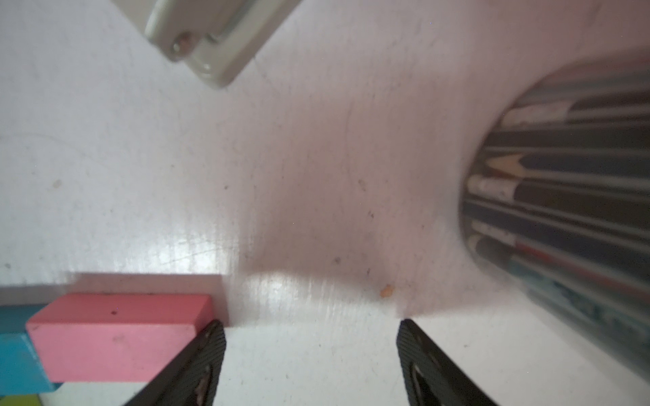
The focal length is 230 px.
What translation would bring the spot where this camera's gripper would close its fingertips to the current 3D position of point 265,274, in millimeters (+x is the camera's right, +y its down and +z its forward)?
(-21, -23, 0)

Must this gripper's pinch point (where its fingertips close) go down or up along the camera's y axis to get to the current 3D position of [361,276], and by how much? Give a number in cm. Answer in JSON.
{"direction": "up", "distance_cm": 2.1}

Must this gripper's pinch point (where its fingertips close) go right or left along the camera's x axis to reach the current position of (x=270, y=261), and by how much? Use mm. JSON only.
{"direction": "left", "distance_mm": 19}

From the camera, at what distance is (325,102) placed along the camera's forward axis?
75 mm

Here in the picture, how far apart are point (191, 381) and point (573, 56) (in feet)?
0.497

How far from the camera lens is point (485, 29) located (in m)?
0.069

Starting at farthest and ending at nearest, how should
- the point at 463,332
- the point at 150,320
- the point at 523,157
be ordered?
the point at 463,332 → the point at 150,320 → the point at 523,157

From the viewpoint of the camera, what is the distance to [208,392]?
0.082 metres

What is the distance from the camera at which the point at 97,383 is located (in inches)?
4.37

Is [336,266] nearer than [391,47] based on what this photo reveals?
No

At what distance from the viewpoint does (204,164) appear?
0.080 meters

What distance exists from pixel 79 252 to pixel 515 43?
168 mm

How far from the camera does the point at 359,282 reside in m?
0.097

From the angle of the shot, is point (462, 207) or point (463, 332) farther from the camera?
point (463, 332)

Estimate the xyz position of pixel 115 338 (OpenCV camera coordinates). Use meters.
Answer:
(-0.073, 0.046, 0.083)

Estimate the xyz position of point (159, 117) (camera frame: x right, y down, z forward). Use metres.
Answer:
(-0.051, -0.026, 0.074)

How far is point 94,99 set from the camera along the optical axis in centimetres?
7.2

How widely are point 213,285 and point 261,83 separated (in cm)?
7.6

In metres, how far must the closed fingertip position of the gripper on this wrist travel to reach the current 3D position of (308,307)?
0.010

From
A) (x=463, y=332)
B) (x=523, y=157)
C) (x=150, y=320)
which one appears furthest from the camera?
(x=463, y=332)

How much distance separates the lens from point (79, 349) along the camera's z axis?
8.4cm

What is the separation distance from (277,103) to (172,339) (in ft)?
0.287

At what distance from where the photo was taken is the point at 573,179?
50 millimetres

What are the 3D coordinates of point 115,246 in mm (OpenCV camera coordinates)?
(-78, 16, 89)

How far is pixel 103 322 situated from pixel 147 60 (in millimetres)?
85
